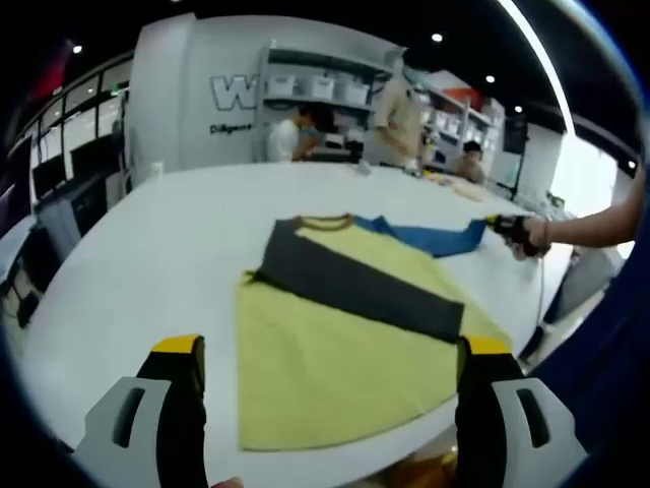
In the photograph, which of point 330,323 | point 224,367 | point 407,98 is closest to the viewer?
point 224,367

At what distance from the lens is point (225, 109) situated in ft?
6.57

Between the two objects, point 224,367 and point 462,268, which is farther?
point 462,268

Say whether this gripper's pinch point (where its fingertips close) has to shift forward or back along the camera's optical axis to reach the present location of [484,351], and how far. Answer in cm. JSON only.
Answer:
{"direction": "back", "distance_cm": 4.9}

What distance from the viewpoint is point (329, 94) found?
1.90m

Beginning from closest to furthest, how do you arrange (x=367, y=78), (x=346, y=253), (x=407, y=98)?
(x=346, y=253) → (x=407, y=98) → (x=367, y=78)

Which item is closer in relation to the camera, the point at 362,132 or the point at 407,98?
the point at 407,98

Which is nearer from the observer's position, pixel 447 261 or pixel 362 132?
pixel 447 261

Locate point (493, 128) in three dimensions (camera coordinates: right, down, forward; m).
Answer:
(3.497, -2.481, 3.151)

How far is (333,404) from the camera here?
169 millimetres

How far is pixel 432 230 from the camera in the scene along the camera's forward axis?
53.7 centimetres

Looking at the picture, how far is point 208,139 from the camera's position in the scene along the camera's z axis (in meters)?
2.10

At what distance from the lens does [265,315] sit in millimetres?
254

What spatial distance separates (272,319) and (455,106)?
153.09 inches

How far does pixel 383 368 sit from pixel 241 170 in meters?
0.97

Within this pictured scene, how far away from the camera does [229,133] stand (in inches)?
85.94

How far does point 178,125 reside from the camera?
5.500 feet

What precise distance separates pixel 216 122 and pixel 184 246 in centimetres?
248.4

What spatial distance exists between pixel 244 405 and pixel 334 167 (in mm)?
1096

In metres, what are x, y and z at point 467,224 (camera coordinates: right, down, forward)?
(0.473, -0.069, 0.636)

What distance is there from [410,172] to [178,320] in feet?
4.35

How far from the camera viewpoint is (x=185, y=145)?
1.97 meters

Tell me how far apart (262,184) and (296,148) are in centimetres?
87.2

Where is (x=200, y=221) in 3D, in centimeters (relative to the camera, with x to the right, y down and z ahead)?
(-31.1, -5.5, 44.9)

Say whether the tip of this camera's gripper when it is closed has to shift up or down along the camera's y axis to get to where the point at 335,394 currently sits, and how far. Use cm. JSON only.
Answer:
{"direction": "down", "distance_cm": 10.0}

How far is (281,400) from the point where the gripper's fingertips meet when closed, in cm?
11.8

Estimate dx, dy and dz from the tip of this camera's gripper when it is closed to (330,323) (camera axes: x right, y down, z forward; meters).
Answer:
(0.003, 0.049, 0.133)
